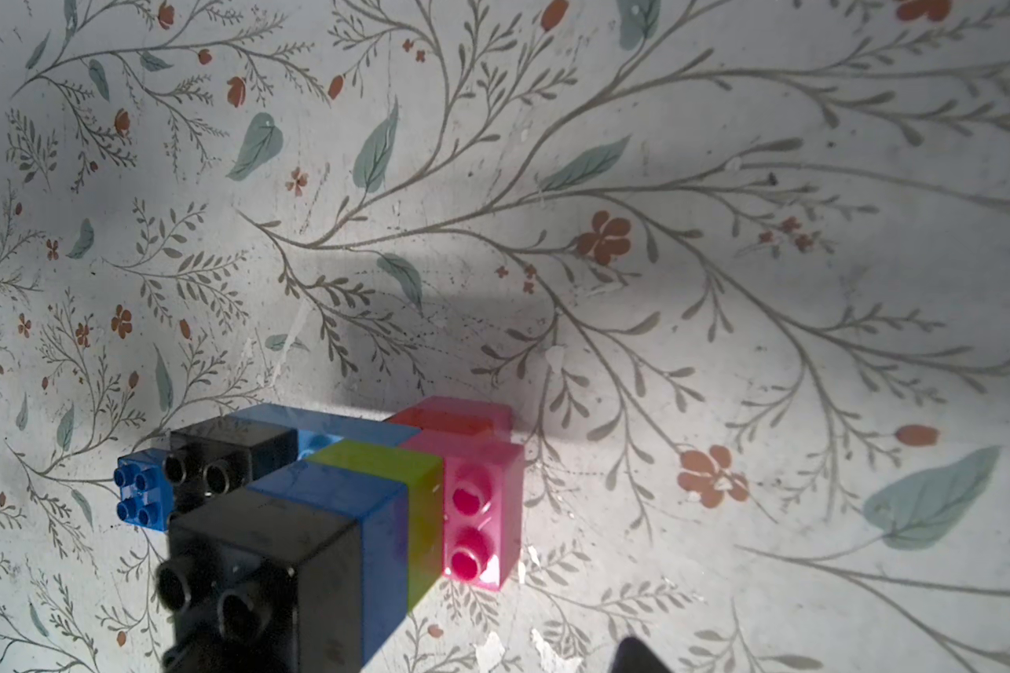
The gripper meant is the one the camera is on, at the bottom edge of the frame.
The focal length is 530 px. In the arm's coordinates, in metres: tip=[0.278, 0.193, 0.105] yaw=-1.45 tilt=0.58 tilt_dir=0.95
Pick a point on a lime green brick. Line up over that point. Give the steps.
Lime green brick: pixel (409, 466)
Spot straight below the gripper: (505, 562)
Offset right in the image ≈ -0.020 m
Offset up in the image ≈ 0.025 m
Image right, in the arm's axes = (cos(yaw), sin(yaw)) = (cos(-1.45), sin(-1.45)) = (0.121, -0.993)
Image up, in the arm's axes = (-sin(yaw), cos(yaw)) = (0.993, 0.121)
Move = offset right * image right + offset up * image up = -0.020 * (0.121, -0.993) + 0.025 * (0.993, 0.121) = (0.022, 0.023) m
Target = tip + move = (0.278, 0.193) + (0.022, 0.023) = (0.300, 0.216) m
Distance to move = sqrt(0.022^2 + 0.023^2) = 0.032 m
Lined up to begin with (within 0.02 m)? 0.032 >= 0.02, so no
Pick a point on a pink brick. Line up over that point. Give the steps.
Pink brick: pixel (482, 463)
Spot straight below the gripper: (505, 562)
Offset right in the image ≈ -0.005 m
Offset up in the image ≈ 0.024 m
Image right, in the arm's axes = (cos(yaw), sin(yaw)) = (cos(-1.45), sin(-1.45)) = (0.121, -0.993)
Image up, in the arm's axes = (-sin(yaw), cos(yaw)) = (0.993, 0.121)
Move = offset right * image right + offset up * image up = -0.005 * (0.121, -0.993) + 0.024 * (0.993, 0.121) = (0.023, 0.008) m
Target = tip + move = (0.278, 0.193) + (0.023, 0.008) = (0.301, 0.201) m
Distance to move = sqrt(0.023^2 + 0.008^2) = 0.024 m
Lined up to begin with (within 0.02 m)? 0.024 >= 0.02, so no
